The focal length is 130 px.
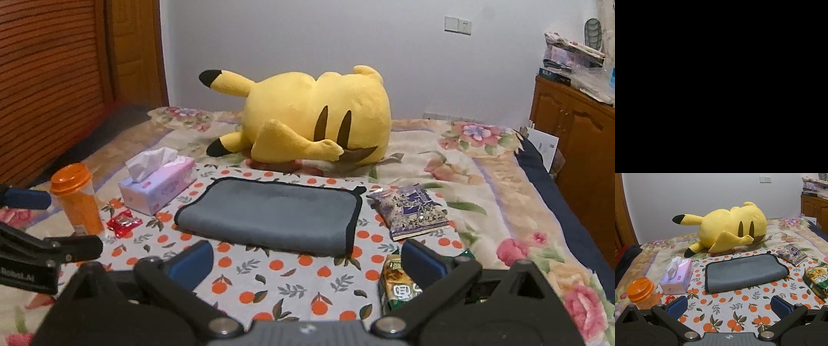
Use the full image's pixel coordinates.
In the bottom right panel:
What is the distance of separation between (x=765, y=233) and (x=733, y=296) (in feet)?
1.492

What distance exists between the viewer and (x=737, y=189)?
1506 mm

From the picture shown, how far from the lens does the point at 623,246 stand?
73.6 cm

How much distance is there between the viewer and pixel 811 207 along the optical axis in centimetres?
137.9

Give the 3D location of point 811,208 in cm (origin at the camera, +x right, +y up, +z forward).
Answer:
(123.3, 73.7, 136.8)

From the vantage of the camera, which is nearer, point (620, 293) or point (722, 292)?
point (722, 292)

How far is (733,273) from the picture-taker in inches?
18.50

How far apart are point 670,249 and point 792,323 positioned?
873 millimetres

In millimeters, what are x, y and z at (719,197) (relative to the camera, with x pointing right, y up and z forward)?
(-37, 814, 1551)

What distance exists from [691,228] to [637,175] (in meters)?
1.207

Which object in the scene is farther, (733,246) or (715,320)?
(733,246)

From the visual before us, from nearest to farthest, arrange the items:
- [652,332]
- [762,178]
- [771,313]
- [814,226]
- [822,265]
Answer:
1. [652,332]
2. [771,313]
3. [822,265]
4. [814,226]
5. [762,178]

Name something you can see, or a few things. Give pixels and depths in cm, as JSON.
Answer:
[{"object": "bed", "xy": [790, 237], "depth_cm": 76.4}]

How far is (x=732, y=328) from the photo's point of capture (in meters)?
0.292

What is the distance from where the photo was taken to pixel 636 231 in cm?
165.0

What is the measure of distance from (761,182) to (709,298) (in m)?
1.671

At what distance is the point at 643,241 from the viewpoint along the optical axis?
174.5 centimetres

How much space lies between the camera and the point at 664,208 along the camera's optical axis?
1.547 meters
